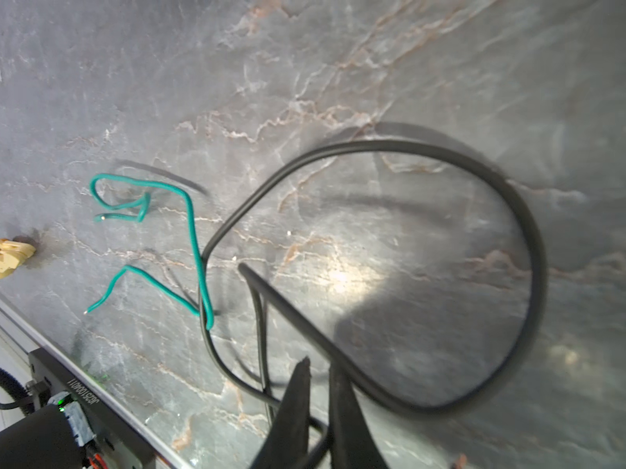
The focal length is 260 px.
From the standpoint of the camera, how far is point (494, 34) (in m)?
0.064

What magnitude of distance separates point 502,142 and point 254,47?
8.9 centimetres

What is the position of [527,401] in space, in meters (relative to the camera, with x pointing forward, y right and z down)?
(0.077, 0.062, 0.045)

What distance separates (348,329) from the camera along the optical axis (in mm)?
101

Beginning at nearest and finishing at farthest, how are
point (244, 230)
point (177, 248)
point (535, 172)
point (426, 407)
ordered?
point (535, 172) < point (426, 407) < point (244, 230) < point (177, 248)

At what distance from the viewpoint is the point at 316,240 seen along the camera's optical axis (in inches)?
3.95

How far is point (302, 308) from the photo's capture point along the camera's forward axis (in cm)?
11.0

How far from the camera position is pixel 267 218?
11.0 centimetres

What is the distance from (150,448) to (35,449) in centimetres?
8.3

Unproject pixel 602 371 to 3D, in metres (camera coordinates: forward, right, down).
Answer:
(0.067, 0.074, 0.033)

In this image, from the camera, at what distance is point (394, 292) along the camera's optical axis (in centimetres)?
9.0

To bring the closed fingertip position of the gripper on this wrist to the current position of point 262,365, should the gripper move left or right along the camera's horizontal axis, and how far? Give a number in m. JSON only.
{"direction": "left", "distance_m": 0.025}

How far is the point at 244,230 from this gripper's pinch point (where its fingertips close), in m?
0.062

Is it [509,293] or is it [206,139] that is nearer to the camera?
[509,293]

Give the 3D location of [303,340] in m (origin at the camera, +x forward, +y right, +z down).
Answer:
(0.113, -0.004, 0.042)

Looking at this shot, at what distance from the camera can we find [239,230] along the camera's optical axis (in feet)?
0.390

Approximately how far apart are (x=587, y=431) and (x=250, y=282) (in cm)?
11.8

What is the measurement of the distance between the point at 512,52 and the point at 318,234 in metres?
0.073

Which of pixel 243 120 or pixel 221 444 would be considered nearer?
pixel 243 120

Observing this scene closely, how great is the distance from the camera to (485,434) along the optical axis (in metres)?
0.084

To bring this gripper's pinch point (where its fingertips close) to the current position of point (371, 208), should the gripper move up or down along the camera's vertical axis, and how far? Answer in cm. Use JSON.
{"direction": "up", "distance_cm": 5.5}

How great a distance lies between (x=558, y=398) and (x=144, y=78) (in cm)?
19.9

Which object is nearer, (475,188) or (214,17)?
(475,188)

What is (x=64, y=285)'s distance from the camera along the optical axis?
0.754 ft

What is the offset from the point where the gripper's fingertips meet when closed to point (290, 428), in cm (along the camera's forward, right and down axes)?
(-3.1, -0.6, -0.3)

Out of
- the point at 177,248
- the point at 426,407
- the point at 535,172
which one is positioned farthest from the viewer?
the point at 177,248

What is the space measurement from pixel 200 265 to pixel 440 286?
0.110 metres
